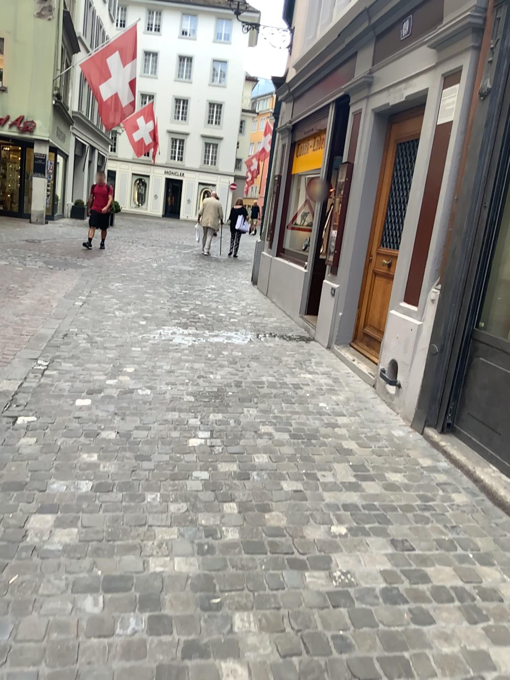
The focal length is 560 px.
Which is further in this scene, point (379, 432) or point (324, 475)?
point (379, 432)

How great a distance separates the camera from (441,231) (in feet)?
12.1

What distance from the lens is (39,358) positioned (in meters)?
4.49

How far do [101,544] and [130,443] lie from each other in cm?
96

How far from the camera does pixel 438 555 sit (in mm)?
2402

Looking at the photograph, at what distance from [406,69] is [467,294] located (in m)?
2.17

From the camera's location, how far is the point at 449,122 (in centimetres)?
381

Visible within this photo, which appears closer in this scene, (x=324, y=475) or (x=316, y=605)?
(x=316, y=605)

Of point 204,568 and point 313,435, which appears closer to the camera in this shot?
point 204,568

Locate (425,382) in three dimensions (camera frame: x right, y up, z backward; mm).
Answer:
(1127, -329, -3723)

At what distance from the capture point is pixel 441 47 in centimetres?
388

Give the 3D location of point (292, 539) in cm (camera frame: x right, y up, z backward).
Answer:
(16, -89, -242)

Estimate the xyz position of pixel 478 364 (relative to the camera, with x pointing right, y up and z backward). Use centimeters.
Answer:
(135, -19, -339)

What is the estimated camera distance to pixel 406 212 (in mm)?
4148

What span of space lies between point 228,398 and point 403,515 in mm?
1688

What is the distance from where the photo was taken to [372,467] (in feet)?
10.5

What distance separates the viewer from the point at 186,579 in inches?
82.8

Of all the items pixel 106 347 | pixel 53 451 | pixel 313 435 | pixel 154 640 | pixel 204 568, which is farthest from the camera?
pixel 106 347

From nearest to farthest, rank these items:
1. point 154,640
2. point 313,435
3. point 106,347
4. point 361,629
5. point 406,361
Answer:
point 154,640 → point 361,629 → point 313,435 → point 406,361 → point 106,347

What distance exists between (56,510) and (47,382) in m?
1.72

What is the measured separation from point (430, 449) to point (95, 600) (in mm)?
2299

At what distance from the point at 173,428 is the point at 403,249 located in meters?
2.10

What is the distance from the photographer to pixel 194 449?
10.5 feet
